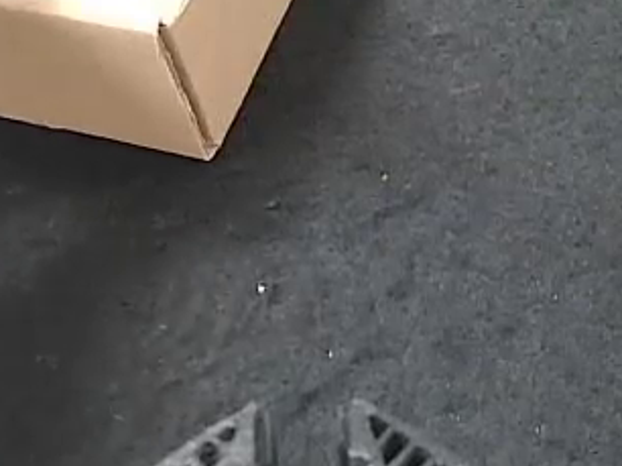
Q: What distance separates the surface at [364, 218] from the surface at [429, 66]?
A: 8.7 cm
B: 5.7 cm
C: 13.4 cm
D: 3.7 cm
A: B
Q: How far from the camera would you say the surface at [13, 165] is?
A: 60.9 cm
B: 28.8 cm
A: B
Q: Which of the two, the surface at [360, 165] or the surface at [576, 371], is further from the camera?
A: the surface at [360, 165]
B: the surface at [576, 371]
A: A
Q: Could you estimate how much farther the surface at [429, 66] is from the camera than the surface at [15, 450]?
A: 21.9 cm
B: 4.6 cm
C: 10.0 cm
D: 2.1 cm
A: B
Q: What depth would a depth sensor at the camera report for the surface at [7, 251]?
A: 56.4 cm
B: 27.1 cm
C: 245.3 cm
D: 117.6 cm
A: B
